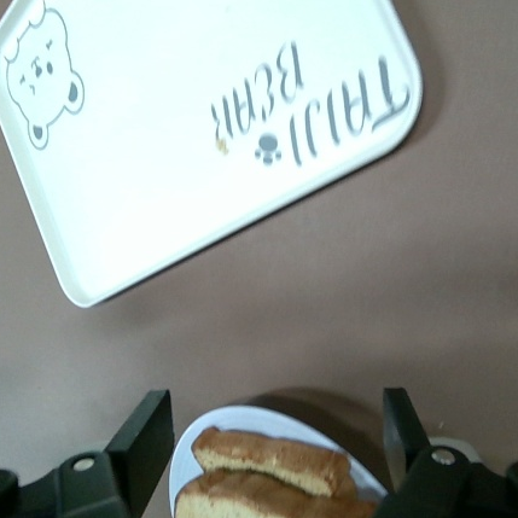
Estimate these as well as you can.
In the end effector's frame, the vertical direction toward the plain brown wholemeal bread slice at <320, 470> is down.
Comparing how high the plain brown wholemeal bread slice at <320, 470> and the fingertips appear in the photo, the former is lower.
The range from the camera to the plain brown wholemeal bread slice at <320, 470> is 10 in.
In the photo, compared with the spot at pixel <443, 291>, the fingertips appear lower.
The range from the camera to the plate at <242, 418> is 12 in.
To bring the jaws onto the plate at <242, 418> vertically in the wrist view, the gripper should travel 3 in down.
